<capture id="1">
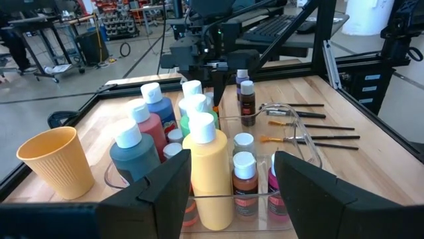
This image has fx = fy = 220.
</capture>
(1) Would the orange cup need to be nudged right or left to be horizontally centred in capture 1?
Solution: right
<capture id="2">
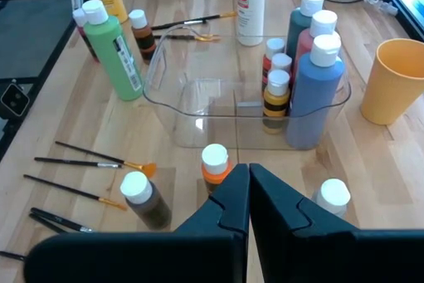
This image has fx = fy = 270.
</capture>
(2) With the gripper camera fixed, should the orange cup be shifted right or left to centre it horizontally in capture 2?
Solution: left
